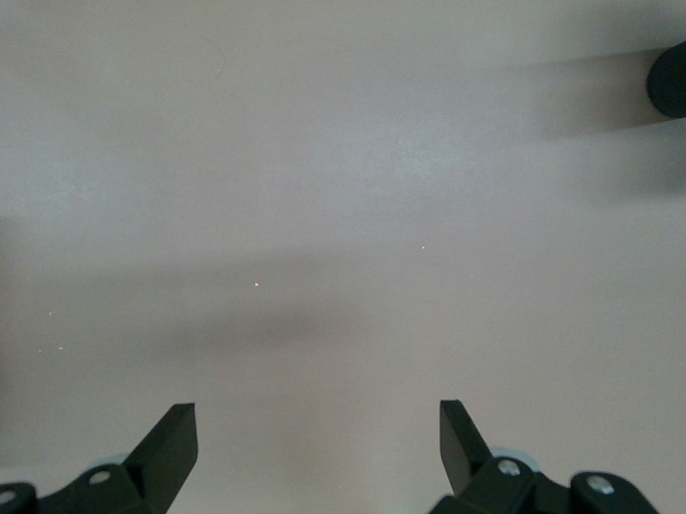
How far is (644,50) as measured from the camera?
0.547 m

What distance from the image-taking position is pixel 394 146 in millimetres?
570

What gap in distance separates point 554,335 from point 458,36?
1.446 ft

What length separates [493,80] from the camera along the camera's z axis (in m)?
0.556

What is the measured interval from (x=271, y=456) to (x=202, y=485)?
122 mm

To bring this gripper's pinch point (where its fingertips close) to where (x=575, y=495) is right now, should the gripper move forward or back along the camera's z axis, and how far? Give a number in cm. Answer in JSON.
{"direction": "back", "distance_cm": 6.7}

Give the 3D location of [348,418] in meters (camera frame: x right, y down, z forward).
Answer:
(0.005, 0.241, 0.625)

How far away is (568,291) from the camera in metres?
0.593

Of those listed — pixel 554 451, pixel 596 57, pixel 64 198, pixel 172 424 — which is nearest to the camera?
pixel 172 424

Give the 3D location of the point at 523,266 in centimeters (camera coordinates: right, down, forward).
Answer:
(25.4, 1.1, 59.0)

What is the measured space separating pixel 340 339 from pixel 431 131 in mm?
322

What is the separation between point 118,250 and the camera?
23.41 inches

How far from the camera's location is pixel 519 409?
2.031ft

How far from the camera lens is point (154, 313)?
60.7cm

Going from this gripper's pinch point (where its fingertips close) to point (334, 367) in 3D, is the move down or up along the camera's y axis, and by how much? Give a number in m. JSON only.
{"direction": "down", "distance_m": 0.102}

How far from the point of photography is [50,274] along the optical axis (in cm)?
60.1

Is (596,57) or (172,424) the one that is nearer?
(172,424)

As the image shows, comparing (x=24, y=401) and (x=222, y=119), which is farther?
(x=24, y=401)

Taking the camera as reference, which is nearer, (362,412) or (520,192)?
(520,192)

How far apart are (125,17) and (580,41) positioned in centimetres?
60.9

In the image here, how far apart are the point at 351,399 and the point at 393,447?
0.331 feet

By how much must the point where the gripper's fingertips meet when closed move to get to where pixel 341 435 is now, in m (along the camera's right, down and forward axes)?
(0.004, 0.209, 0.465)

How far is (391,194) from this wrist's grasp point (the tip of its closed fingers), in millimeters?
448

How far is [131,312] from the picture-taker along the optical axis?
607 mm

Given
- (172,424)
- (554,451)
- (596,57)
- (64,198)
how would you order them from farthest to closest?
(554,451) > (64,198) > (596,57) > (172,424)

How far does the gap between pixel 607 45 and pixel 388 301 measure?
1.483 feet

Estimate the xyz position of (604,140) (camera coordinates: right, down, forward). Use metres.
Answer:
(0.354, -0.162, 0.564)
